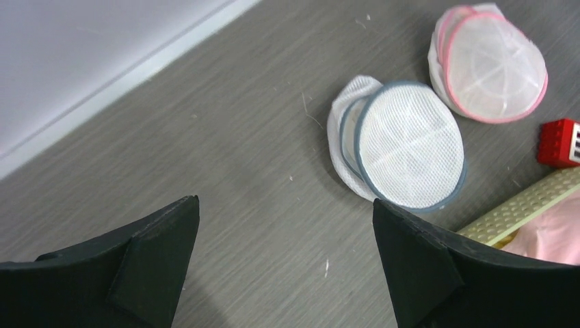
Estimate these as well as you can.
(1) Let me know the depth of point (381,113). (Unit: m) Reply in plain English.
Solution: The depth of point (381,113) is 0.357 meters.
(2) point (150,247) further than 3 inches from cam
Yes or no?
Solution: Yes
